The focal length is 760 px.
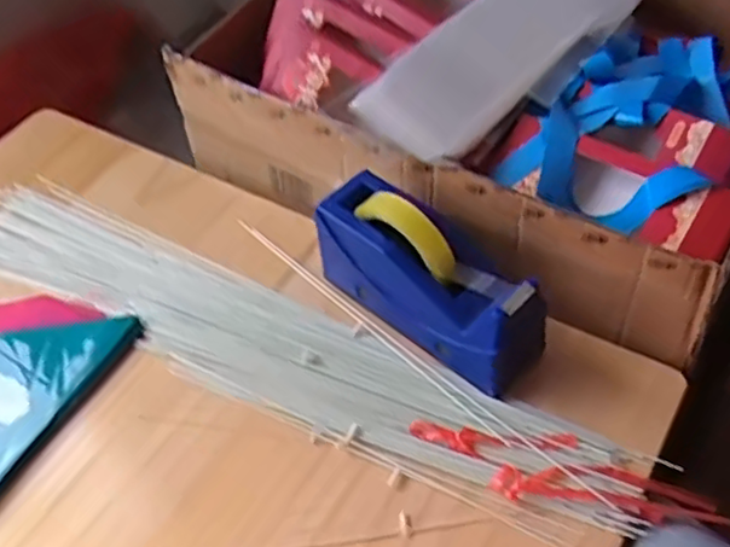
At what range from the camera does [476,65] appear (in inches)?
28.18

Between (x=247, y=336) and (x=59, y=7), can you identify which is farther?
(x=59, y=7)

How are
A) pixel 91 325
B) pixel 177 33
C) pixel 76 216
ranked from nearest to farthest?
pixel 91 325, pixel 76 216, pixel 177 33

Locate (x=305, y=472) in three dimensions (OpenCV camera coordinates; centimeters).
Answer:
(-4.6, 15.6, 59.5)

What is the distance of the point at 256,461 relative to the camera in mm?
605

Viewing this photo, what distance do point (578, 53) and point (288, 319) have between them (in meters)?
0.37

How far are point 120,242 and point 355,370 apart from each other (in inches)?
11.28

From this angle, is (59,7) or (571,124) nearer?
(571,124)

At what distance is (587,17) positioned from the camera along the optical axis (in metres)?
0.79

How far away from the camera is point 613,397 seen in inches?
24.51

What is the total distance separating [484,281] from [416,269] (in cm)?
5.4

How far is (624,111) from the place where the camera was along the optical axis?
672 mm

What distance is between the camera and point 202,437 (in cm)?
62.2

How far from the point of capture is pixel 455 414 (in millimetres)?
599

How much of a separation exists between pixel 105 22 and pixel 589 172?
4.676 feet

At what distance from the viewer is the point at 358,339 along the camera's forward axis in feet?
2.15

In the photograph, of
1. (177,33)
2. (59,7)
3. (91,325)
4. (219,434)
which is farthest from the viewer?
(177,33)

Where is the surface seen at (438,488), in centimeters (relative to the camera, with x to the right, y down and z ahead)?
(5.6, 16.2, 56.6)

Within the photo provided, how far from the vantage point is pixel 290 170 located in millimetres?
798

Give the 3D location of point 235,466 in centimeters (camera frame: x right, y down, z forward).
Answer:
(-10.1, 15.2, 60.4)

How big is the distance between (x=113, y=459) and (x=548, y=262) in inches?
15.44

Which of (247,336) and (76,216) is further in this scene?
(76,216)

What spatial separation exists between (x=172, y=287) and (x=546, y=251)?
0.34m
